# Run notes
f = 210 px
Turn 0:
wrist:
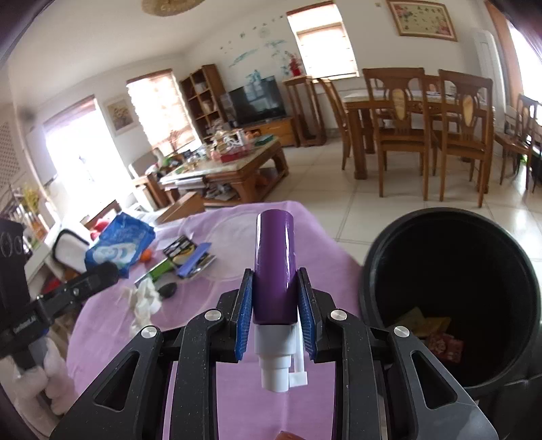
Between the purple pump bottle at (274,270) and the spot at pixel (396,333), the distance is 0.08 meters.
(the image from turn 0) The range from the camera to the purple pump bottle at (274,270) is 0.12 meters.
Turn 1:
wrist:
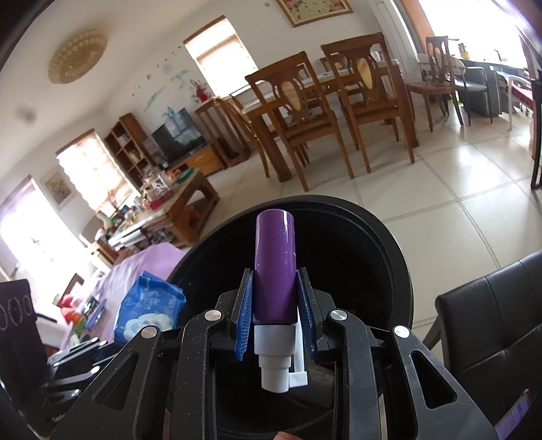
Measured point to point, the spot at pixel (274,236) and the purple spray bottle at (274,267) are 0.02 meters apart.
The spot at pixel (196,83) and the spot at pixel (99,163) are 2.55 meters apart.
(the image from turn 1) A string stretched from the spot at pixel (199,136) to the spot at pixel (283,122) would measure 2.13 meters.
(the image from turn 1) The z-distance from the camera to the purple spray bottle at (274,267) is 0.12 meters.
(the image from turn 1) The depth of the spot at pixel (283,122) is 1.51 meters.
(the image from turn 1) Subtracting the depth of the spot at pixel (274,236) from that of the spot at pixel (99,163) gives 2.86 meters.
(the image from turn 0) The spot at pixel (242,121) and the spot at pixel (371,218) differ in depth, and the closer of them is the spot at pixel (371,218).
